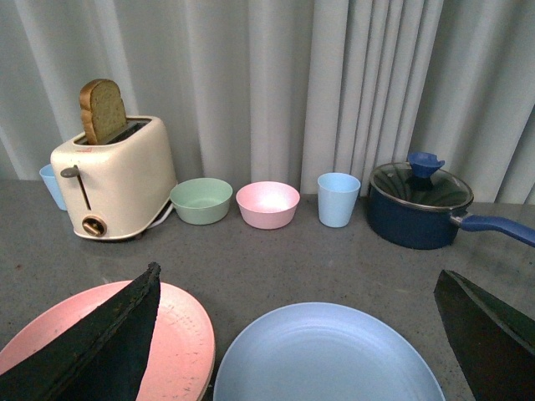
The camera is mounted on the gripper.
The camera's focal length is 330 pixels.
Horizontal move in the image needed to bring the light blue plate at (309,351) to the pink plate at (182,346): left.
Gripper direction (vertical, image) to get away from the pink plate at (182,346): up.
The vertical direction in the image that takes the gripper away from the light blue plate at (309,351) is up.
